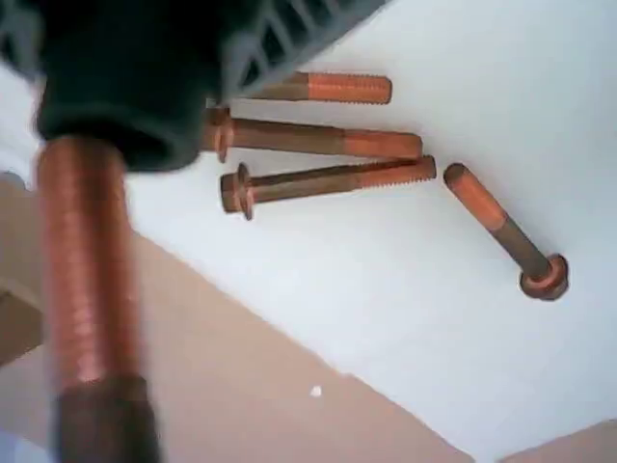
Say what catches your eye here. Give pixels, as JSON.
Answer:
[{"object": "black sleeve", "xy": [117, 97]}]

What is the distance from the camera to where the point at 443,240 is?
15.6 centimetres

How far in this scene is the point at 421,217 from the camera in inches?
5.95

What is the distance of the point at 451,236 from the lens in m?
0.15

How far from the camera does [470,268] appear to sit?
16.4 centimetres

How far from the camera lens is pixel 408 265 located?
0.16 metres

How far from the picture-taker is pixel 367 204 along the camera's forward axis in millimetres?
152

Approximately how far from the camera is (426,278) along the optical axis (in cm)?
16.7
